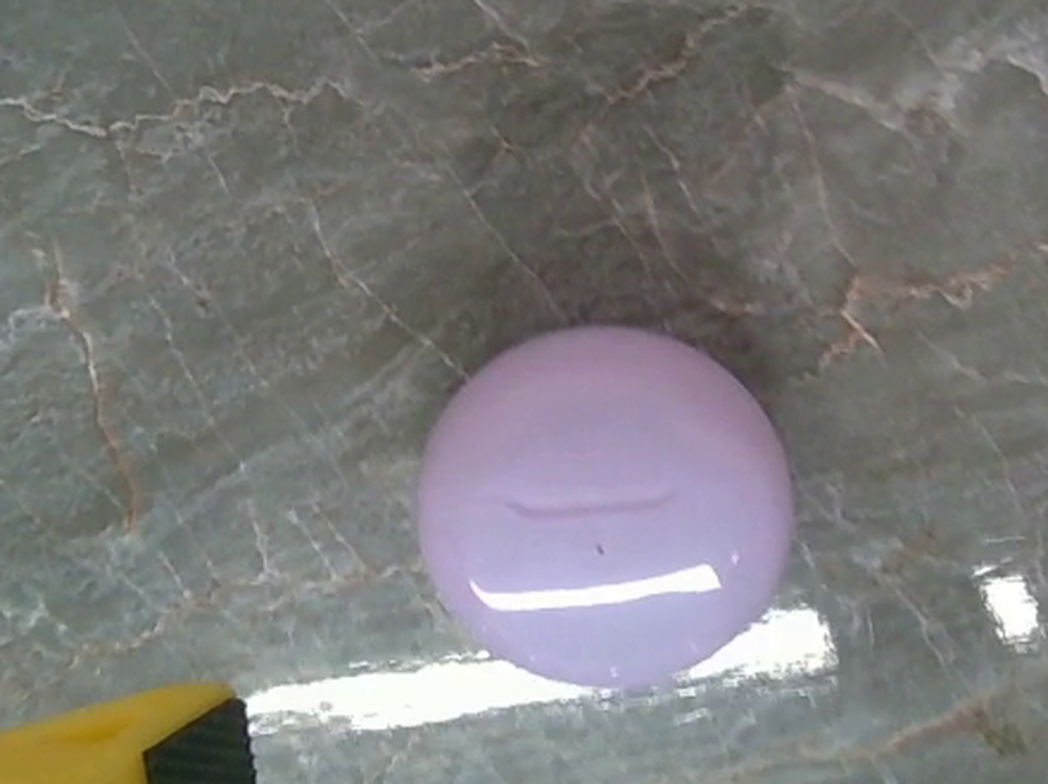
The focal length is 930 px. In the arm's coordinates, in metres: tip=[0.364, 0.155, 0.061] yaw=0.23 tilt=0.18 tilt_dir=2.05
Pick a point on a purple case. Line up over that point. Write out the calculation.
Purple case: pixel (604, 504)
Going straight down, the gripper lands at: (659, 618)
Offset right in the image ≈ -0.007 m
Offset up in the image ≈ 0.014 m
Image right, in the arm's axes = (cos(yaw), sin(yaw)) = (cos(0.23), sin(0.23)) = (0.974, 0.228)
Image up, in the arm's axes = (-sin(yaw), cos(yaw)) = (-0.228, 0.974)
Move = offset right * image right + offset up * image up = -0.007 * (0.974, 0.228) + 0.014 * (-0.228, 0.974) = (-0.010, 0.012) m
New position = tip + move = (0.364, 0.155) + (-0.010, 0.012) = (0.354, 0.167) m
Length of the move = sqrt((-0.010)^2 + 0.012^2) = 0.016 m
Lined up before the move (within 0.02 m)? 0.016 < 0.02, so yes
